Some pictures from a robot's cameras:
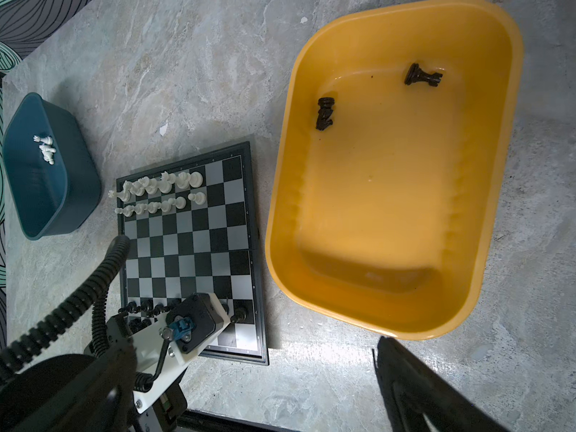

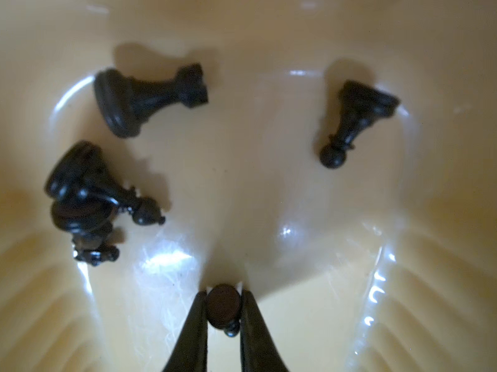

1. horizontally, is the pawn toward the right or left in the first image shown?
left
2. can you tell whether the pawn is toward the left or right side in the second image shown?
right
